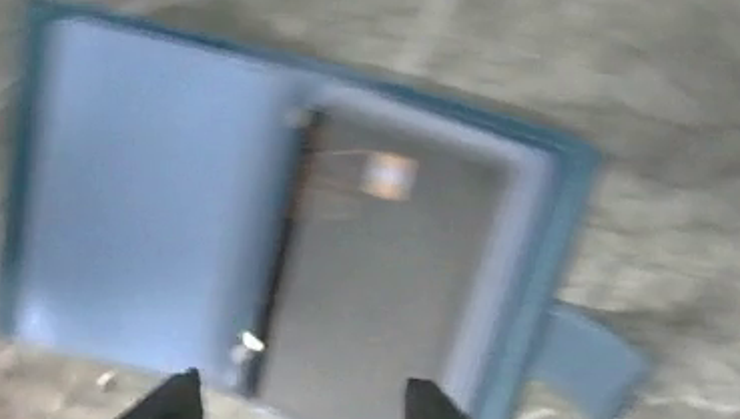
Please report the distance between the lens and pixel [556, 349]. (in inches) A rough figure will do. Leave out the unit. 9
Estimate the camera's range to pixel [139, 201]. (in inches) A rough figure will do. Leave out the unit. 9
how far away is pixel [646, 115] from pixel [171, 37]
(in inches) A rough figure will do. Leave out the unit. 5
